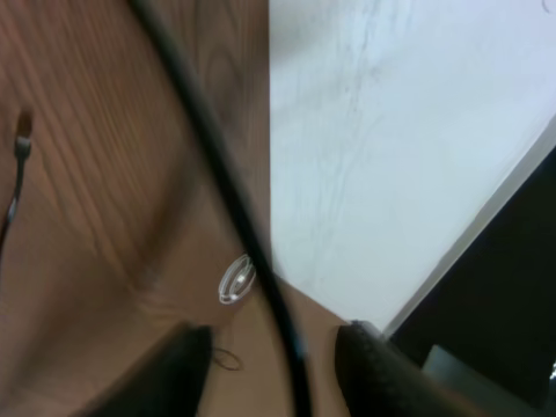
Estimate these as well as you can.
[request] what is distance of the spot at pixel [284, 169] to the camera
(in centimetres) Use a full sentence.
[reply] From the lens, the spot at pixel [284, 169] is about 73.0 centimetres away.
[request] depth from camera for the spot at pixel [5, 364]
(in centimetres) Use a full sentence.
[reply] The spot at pixel [5, 364] sits 41.6 centimetres from the camera.
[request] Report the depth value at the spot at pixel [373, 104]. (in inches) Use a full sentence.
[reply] The spot at pixel [373, 104] lies at roughly 19.6 inches from the camera.
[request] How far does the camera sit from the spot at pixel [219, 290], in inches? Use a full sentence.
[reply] In this image, the depth of the spot at pixel [219, 290] is roughly 34.1 inches.
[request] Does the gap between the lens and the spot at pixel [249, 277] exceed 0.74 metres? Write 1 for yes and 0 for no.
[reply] 1
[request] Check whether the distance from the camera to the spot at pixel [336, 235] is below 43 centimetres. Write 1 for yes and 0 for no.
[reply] 0
